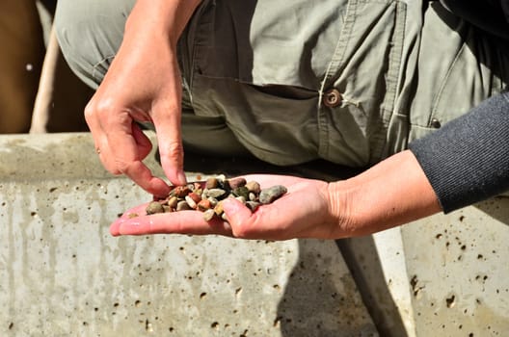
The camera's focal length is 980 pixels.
From where this photo was taken, how far away is pixel (263, 63)? -> 30.1 in.
How far is the pile of small pebbles from me, looking through this camera? -> 28.9 in.
Report the depth value at pixel (365, 59). -> 29.6 in.
Give the 3D distance separating pixel (299, 150) and the pile of small pebbles at pixel (215, 196). -> 5.0 in.
Can you estimate how far pixel (263, 63) is from pixel (190, 37)? -> 2.5 in.
